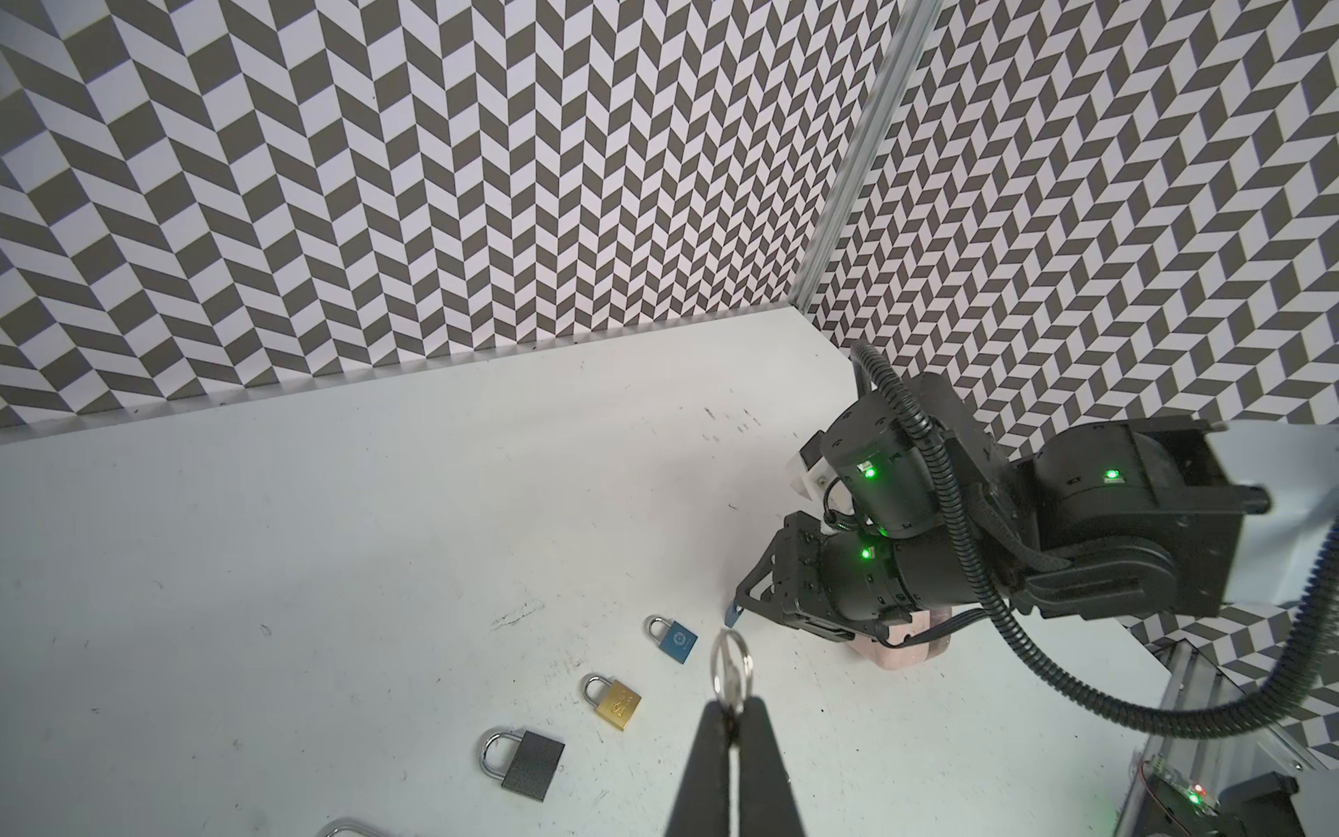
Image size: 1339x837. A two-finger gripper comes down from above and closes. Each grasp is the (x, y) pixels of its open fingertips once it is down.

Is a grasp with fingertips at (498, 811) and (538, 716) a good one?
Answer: Yes

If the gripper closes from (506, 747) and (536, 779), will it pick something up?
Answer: No

